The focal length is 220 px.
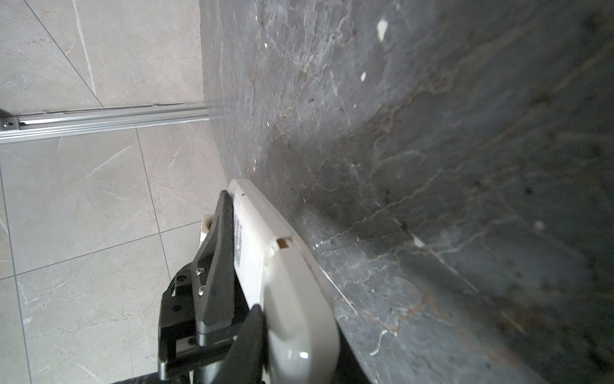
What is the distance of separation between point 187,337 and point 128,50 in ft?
1.615

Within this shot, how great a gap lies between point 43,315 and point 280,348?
63.6cm

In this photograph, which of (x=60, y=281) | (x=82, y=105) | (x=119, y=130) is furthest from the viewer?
(x=119, y=130)

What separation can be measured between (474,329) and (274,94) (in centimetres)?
17.5

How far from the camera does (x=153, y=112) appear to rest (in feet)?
1.840

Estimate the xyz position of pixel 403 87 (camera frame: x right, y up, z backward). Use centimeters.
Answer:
(4.0, 3.6, -7.8)

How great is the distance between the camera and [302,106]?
14.2cm

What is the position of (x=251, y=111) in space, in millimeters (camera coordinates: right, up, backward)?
(-47, 83, -235)

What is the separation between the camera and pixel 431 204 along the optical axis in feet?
0.259

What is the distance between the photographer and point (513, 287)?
2.45 inches

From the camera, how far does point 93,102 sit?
49.3 centimetres

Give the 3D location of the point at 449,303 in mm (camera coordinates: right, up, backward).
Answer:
(59, -39, -81)

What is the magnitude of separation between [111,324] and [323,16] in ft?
2.097

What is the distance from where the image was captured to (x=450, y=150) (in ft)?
0.227

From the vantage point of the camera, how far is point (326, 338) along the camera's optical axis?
0.206 ft

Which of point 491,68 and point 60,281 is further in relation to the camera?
point 60,281

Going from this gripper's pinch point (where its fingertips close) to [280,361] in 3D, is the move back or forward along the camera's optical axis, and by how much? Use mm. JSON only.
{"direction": "back", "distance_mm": 25}

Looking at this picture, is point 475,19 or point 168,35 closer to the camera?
point 475,19

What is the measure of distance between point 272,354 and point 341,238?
7.7 centimetres

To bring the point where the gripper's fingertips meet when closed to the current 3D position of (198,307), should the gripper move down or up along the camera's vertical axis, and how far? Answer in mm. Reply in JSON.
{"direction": "down", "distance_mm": 20}

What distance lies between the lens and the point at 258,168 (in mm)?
261

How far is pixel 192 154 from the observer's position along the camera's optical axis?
1.956ft

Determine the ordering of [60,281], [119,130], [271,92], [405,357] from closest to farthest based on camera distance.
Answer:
[405,357] → [271,92] → [60,281] → [119,130]

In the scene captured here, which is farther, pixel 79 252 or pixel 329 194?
pixel 79 252

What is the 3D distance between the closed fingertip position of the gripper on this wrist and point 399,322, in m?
0.056

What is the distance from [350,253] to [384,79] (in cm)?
9.0

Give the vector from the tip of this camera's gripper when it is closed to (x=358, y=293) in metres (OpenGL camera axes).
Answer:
(0.041, -0.009, -0.040)
